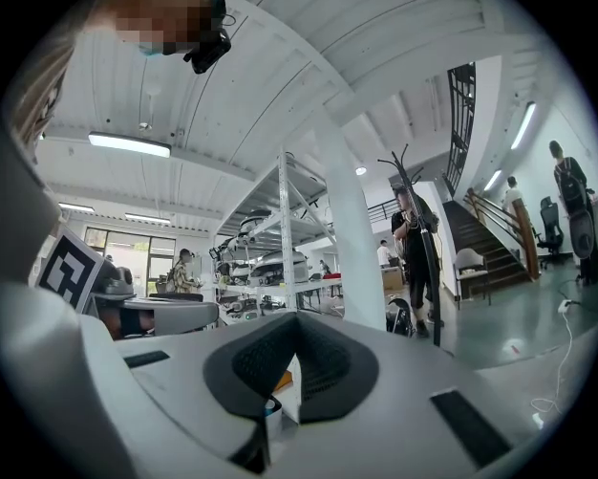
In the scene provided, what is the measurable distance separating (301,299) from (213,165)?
8.934 feet

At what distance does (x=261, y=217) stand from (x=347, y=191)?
672 mm

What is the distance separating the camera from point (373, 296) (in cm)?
80.1

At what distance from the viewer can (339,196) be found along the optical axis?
99.2 cm

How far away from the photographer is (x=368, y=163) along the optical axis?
16.560 ft

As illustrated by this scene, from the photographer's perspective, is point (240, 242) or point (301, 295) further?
point (301, 295)

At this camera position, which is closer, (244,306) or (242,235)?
(242,235)

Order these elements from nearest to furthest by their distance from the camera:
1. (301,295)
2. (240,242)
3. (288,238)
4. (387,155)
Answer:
(288,238) → (240,242) → (301,295) → (387,155)

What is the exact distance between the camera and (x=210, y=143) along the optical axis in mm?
1472

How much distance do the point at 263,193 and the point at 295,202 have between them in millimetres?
371

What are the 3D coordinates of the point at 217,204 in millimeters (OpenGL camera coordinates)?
(-1833, 792, -2935)

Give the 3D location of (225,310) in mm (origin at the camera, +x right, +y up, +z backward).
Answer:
(-873, -848, -1521)

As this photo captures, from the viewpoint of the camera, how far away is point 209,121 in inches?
46.59

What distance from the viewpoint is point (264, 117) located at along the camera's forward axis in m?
1.276

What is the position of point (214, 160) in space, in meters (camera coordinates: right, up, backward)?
(-1.188, 1.114, -1.704)

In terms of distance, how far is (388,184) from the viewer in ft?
18.712

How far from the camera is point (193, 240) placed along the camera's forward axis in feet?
13.080

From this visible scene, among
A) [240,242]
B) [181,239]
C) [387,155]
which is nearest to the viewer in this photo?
[240,242]

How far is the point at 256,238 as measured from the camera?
97.4 centimetres

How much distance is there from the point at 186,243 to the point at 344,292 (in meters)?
4.818

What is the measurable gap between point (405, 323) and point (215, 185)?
320.4 cm

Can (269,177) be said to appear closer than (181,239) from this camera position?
Yes

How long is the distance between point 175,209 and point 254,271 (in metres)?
3.086
